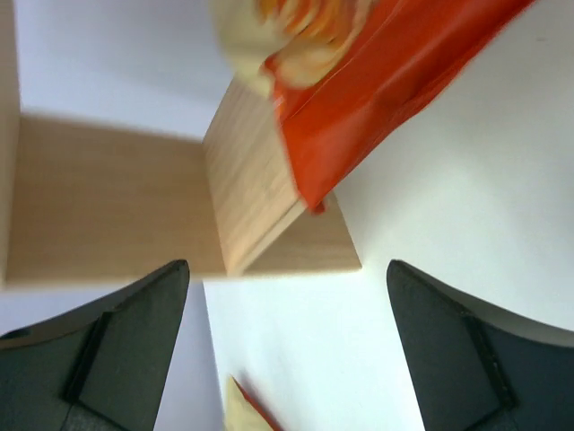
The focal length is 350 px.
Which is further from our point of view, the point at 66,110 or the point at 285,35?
the point at 66,110

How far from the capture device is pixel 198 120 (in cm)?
62.5

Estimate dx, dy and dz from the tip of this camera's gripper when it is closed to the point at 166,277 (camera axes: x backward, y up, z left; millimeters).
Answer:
(27, -1, 41)

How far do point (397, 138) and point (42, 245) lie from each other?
424 mm

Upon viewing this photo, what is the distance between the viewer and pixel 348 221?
546mm

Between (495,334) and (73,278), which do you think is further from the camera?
(73,278)

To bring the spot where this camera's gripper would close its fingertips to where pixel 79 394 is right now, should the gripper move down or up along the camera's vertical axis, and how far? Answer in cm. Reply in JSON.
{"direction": "down", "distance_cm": 1.7}

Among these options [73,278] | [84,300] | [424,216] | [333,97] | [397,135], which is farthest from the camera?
[84,300]

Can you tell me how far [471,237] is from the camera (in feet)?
1.262

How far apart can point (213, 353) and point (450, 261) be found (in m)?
0.799

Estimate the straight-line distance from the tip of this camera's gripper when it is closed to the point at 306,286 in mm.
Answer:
494

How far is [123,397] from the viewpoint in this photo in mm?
91

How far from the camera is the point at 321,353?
587mm

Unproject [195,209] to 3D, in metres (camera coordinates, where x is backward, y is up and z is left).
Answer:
(-0.421, 0.012, 0.113)

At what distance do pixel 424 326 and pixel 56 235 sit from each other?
0.340m

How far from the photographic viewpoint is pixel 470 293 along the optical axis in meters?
0.383

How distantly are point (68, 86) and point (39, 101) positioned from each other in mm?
50

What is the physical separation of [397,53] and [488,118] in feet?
0.892

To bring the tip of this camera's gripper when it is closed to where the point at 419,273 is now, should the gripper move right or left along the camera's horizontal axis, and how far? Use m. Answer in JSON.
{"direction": "right", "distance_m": 0.046}

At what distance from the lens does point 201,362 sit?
977 mm

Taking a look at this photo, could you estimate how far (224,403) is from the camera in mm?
911

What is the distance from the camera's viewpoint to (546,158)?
32.8 cm

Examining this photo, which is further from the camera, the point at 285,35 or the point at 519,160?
the point at 519,160

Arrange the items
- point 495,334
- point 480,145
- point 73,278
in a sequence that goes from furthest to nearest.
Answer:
1. point 480,145
2. point 73,278
3. point 495,334

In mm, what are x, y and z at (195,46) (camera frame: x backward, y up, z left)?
(-500, 248, 136)

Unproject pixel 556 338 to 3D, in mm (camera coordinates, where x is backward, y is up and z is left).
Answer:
(-64, -22, -49)

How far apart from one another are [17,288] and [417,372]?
324 mm
